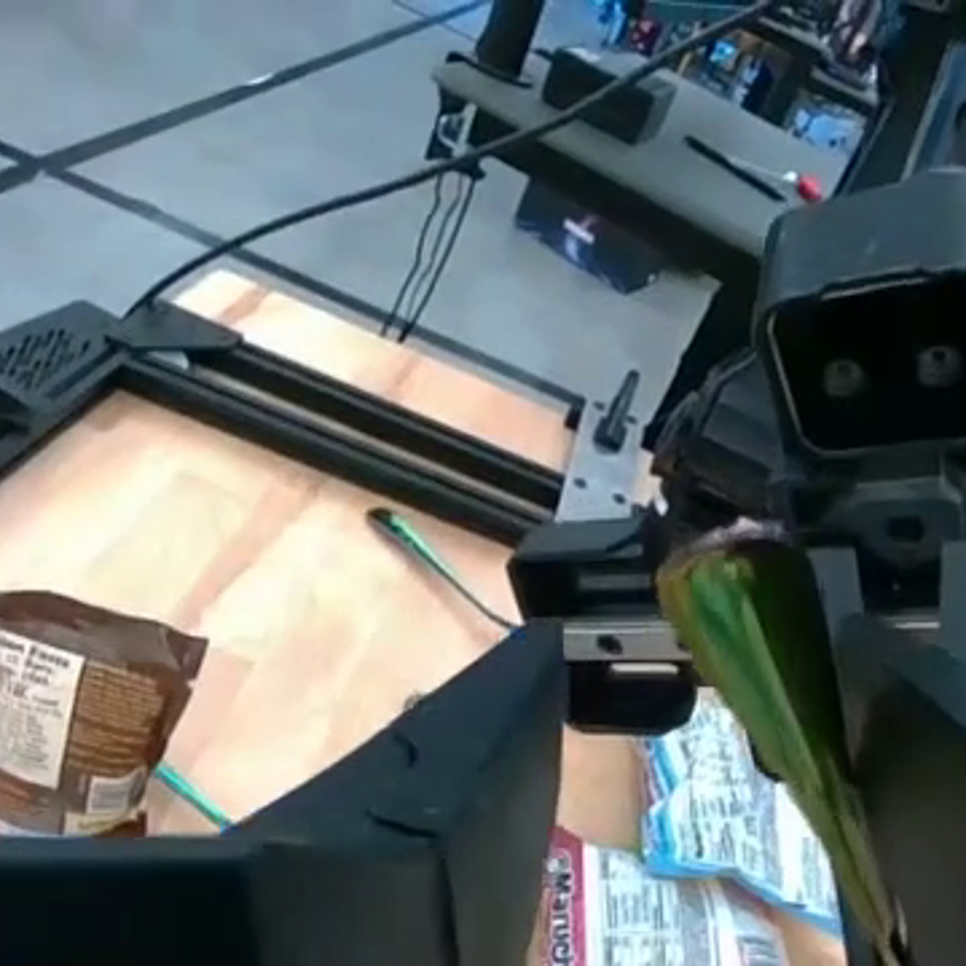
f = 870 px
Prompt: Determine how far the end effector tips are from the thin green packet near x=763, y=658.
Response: 1.4 cm

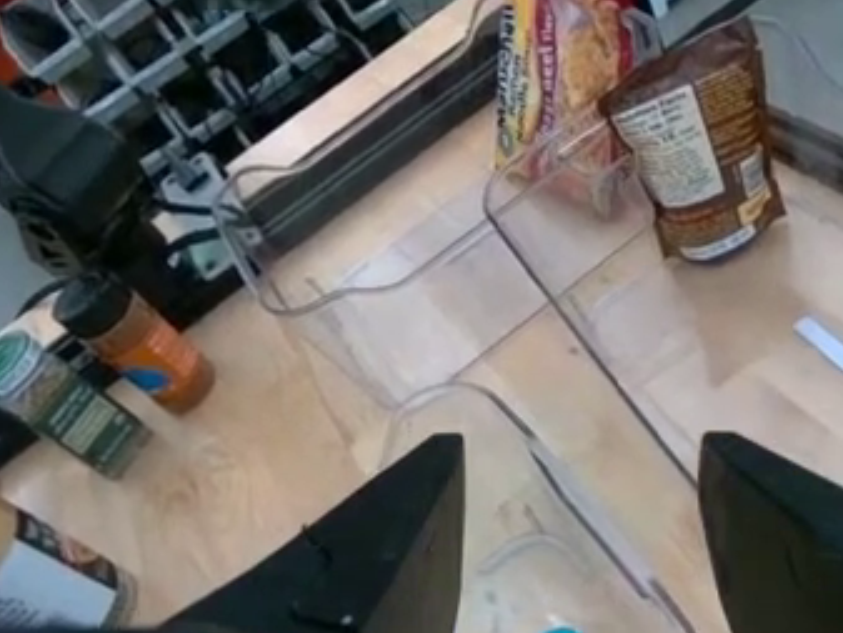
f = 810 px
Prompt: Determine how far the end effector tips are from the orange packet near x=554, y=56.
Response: 40.8 cm

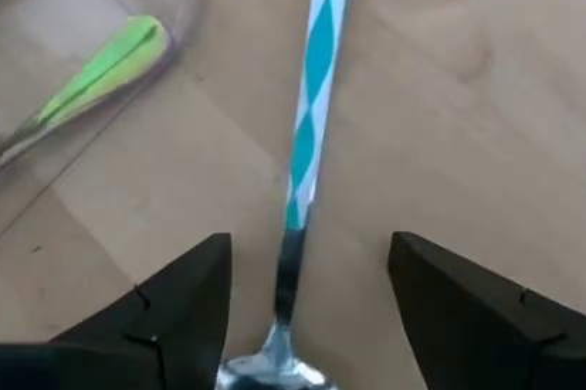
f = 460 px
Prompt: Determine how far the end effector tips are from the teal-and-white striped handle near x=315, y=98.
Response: 3.8 cm

